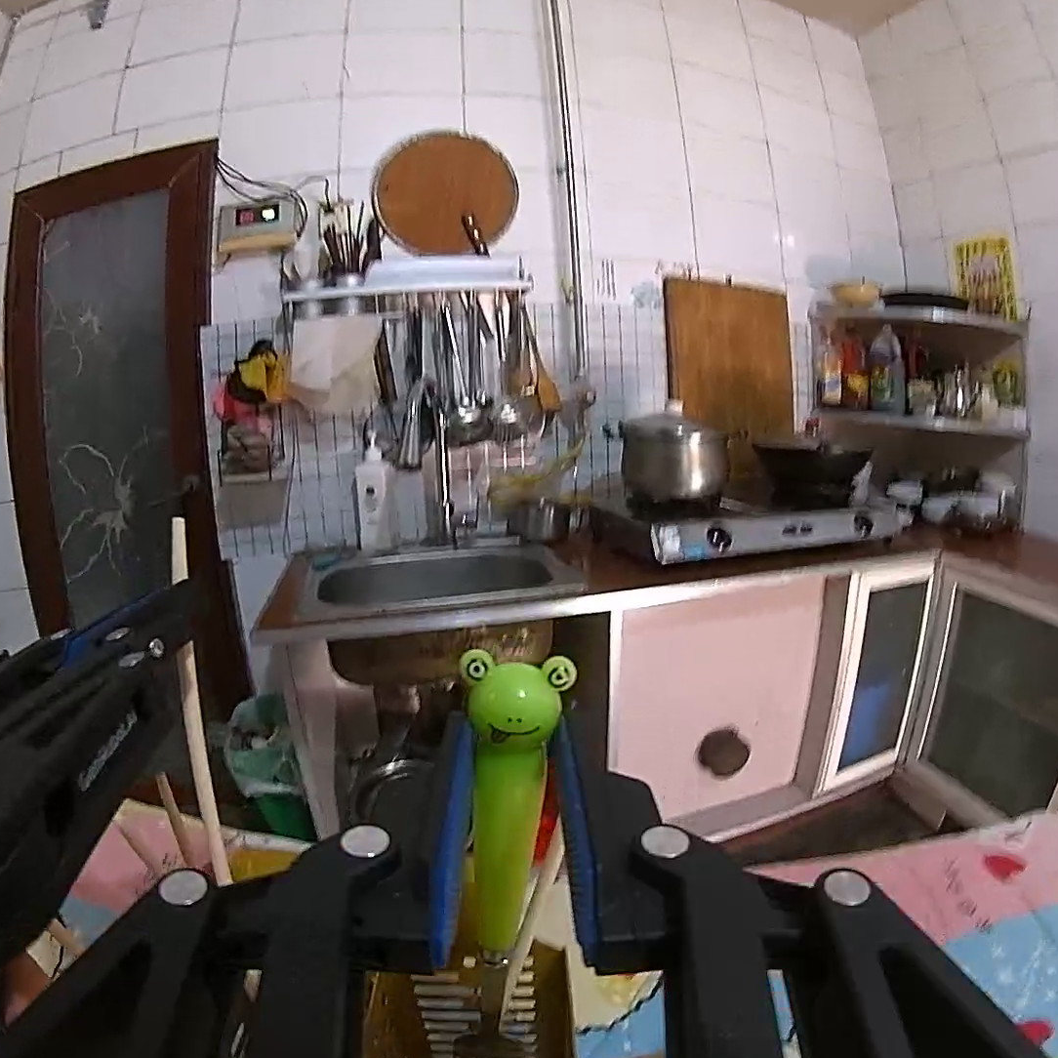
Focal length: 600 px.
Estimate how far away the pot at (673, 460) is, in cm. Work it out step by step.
True span ≈ 23.0 cm
Edge pixels: (621, 455), (727, 448)
Span in pixels = √((727 - 621)² + (455 - 448)²) = 106 px
Depth = focal length · true span / span in pixels = 600 · 23.0 / 106 = 130.2 cm
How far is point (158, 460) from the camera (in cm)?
133.4
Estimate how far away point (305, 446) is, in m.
1.392
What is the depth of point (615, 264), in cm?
145.0
